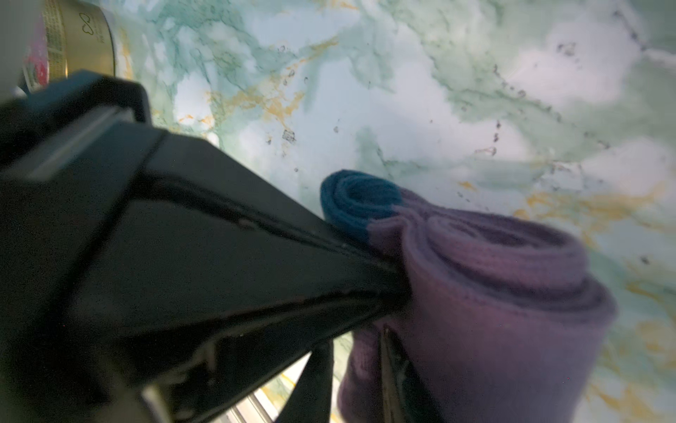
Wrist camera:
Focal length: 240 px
Along the camera's viewing axis, the spot at pixel (331,71) is 115 mm out.
In camera coordinates, the spot at pixel (608,104) has a depth of 71 mm.
When the spot at pixel (564,201) and the spot at pixel (241,105) are compared by distance to the camera, the closer is the spot at pixel (564,201).
In camera coordinates, the spot at pixel (429,99) has a depth of 95 mm.
The camera depth at the spot at pixel (411,96) is 98 mm.
From the viewpoint of this photo, the spot at pixel (319,21) is 115 mm away.
The distance from the spot at pixel (331,71) to the spot at pixel (429,99) is 51 mm.
